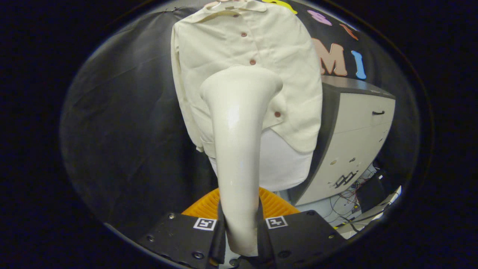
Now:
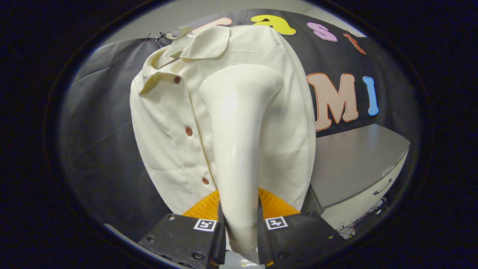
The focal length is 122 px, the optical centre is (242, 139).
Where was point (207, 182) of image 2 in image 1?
hidden
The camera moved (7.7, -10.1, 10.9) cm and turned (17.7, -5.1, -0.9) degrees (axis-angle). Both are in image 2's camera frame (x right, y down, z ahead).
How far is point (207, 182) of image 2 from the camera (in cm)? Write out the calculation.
Match in image 1: hidden, so can't triangulate
Depth ≈ 19.8 cm
